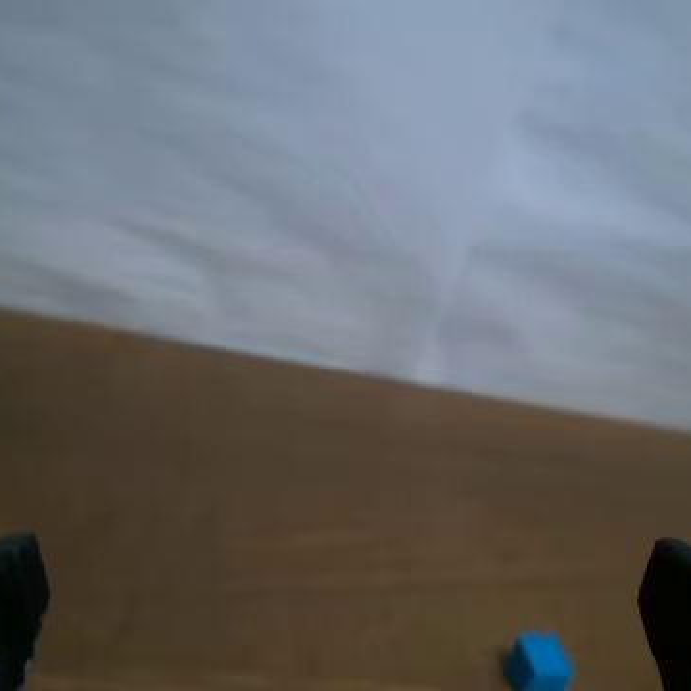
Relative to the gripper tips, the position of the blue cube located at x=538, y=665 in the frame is lower.
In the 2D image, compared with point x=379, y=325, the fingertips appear lower.
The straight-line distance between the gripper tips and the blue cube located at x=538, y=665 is 335 millimeters.
